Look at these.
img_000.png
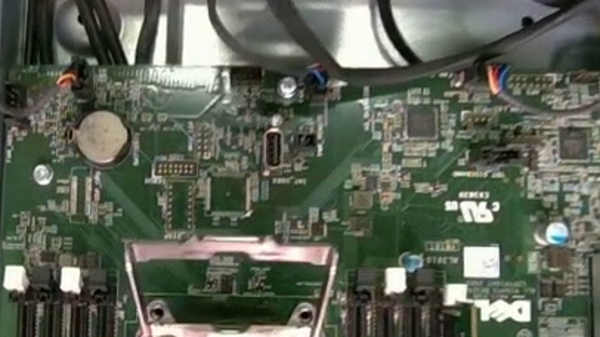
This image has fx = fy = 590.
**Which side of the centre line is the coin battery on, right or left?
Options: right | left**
left

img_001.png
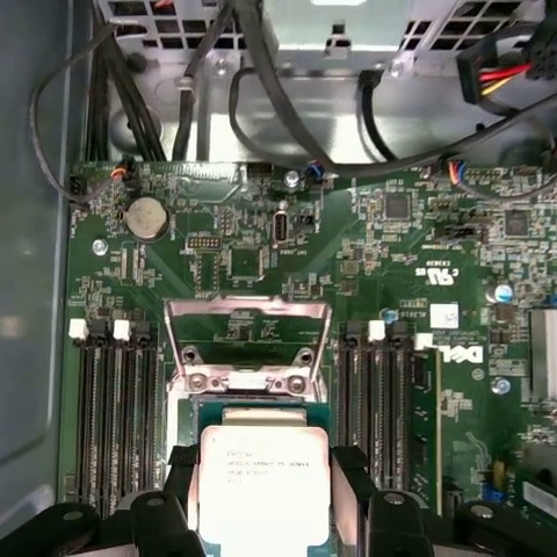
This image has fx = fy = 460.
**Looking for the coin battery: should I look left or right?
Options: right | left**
left

